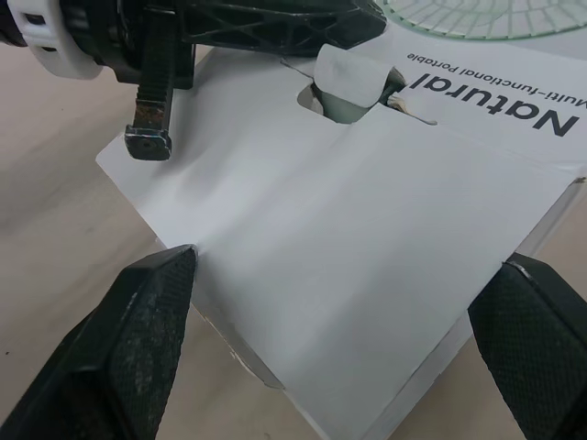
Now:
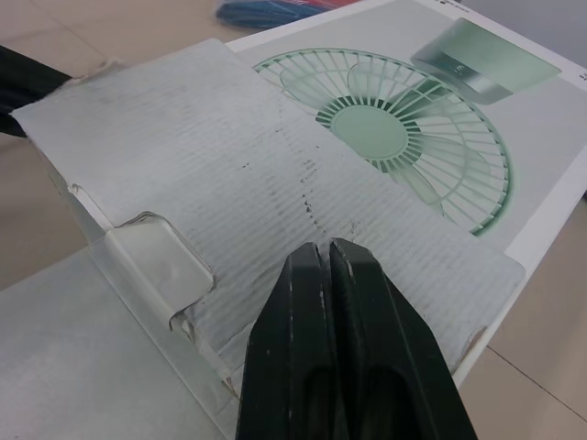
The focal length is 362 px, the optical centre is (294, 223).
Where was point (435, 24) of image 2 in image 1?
out of view
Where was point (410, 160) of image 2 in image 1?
out of view
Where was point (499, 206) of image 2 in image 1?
out of view
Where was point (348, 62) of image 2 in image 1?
out of view
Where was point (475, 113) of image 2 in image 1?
out of view
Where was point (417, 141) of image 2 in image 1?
out of view
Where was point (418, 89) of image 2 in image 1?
out of view
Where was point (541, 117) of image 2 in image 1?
out of view
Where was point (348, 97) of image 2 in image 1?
out of view
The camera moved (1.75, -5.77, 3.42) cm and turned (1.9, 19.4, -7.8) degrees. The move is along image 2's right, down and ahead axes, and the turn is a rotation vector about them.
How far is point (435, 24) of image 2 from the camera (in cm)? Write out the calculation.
Same point in image 1: out of view, so can't triangulate
Depth by eye ≈ 19.6 cm
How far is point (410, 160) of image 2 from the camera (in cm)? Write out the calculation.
Same point in image 1: out of view, so can't triangulate
Depth by eye ≈ 13.1 cm
